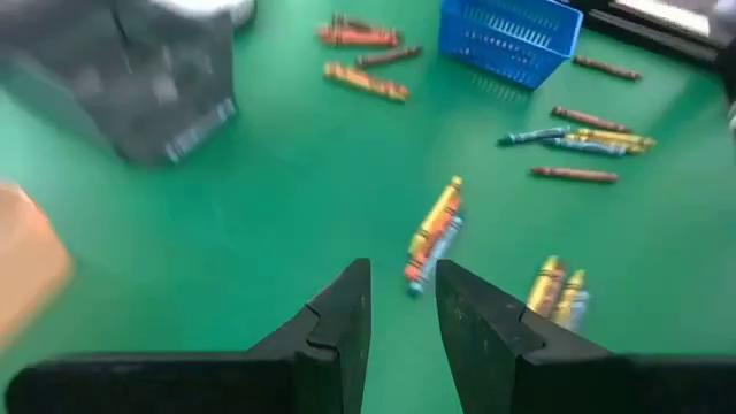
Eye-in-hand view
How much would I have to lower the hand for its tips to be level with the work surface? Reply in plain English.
The fingertips are 16.2 centimetres off the work surface.
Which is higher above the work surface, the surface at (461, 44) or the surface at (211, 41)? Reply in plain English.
Of the surface at (461, 44) and the surface at (211, 41), the surface at (211, 41) is higher.
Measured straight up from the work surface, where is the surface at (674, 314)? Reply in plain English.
Measured up from the work surface, the surface at (674, 314) is at 0.0 centimetres.
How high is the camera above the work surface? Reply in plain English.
The camera is 26.2 centimetres above the work surface.
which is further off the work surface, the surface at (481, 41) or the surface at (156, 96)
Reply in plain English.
The one that's higher is the surface at (156, 96).
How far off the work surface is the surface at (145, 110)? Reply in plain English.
Relative to the work surface, the height of the surface at (145, 110) is 5.4 centimetres.
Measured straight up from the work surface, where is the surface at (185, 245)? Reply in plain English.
Measured up from the work surface, the surface at (185, 245) is at 0.0 centimetres.
